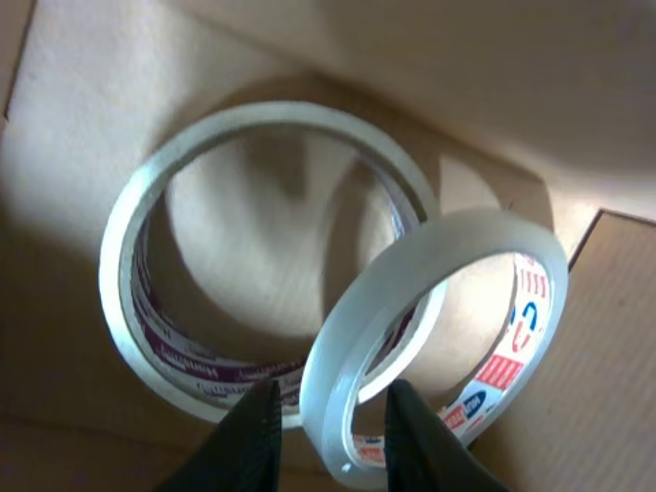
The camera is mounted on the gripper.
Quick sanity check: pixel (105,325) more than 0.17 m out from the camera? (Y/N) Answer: N
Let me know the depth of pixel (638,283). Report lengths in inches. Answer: Around 5.2 in.
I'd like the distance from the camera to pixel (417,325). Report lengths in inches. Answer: 5.3 in from the camera.
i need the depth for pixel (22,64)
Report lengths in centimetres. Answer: Maybe 10.9 cm.
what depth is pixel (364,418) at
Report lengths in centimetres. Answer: It's 16.3 cm away.
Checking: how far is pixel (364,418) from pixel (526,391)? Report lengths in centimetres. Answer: It comes to 6.0 cm.
